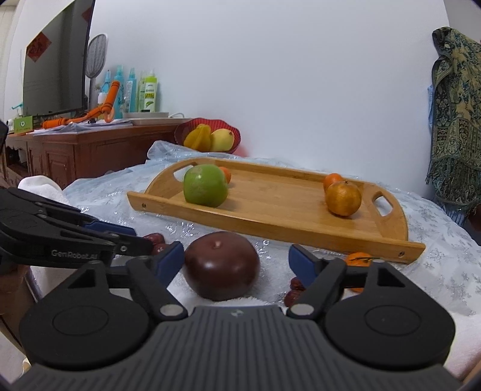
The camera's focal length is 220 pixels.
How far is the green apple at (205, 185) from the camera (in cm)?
27.0
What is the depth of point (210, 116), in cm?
83.3
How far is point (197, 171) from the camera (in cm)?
26.4
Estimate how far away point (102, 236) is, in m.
0.143
